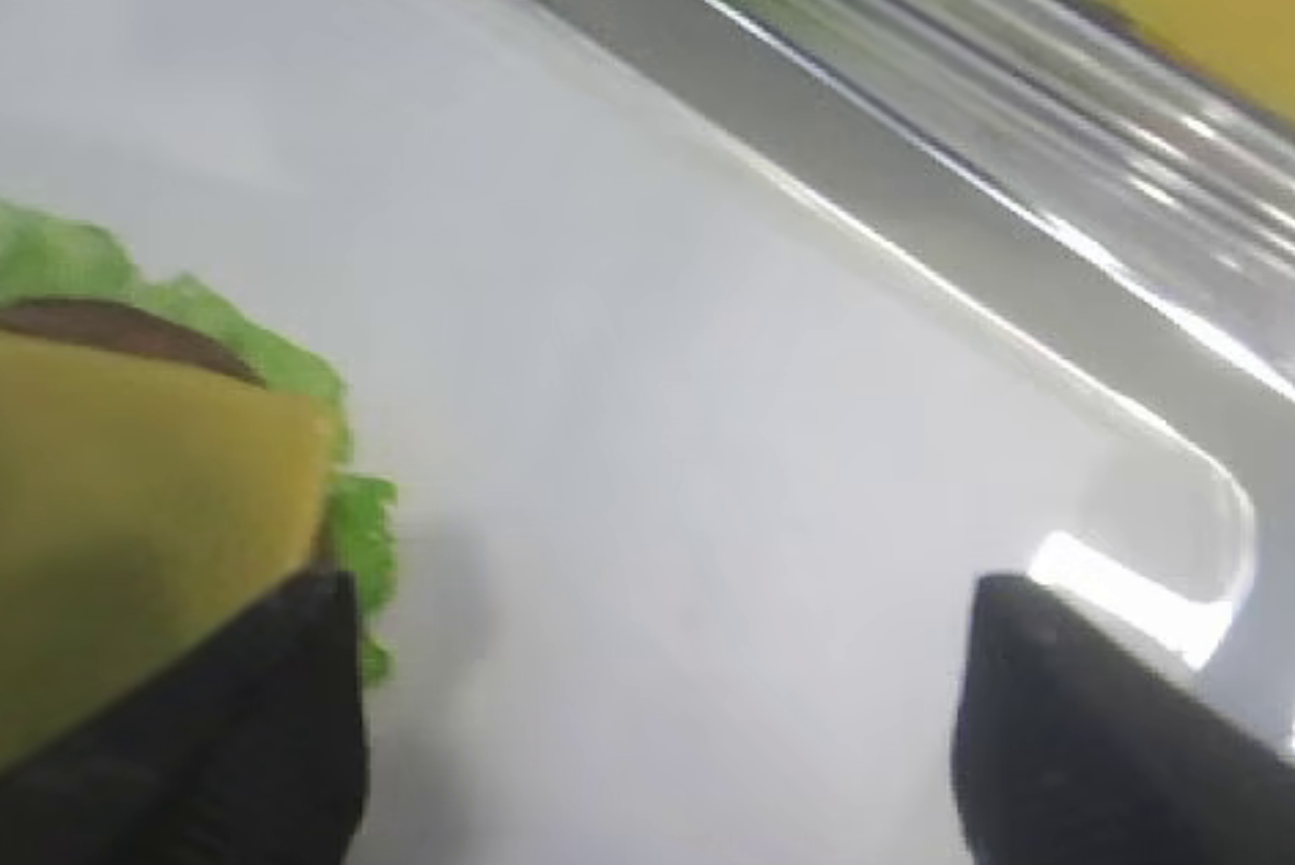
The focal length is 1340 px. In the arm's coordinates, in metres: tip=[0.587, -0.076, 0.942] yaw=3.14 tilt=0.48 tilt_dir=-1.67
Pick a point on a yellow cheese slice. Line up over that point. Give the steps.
Yellow cheese slice: pixel (23, 520)
Where the gripper would land: (627, 608)
Gap right in the image: about -0.081 m
Gap up in the image: about 0.015 m
Image right, in the arm's axes = (cos(yaw), sin(yaw)) = (cos(3.14), sin(3.14)) = (-1.000, 0.002)
Image up, in the arm's axes = (-sin(yaw), cos(yaw)) = (-0.002, -1.000)
Move = gap right * image right + gap up * image up = -0.081 * (-1.000, 0.002) + 0.015 * (-0.002, -1.000) = (0.081, -0.015) m
New position = tip + move = (0.587, -0.076) + (0.081, -0.015) = (0.668, -0.091) m
Distance to move = sqrt(0.081^2 + (-0.015)^2) = 0.082 m
Lined up to begin with (within 0.02 m)? 0.082 >= 0.02, so no
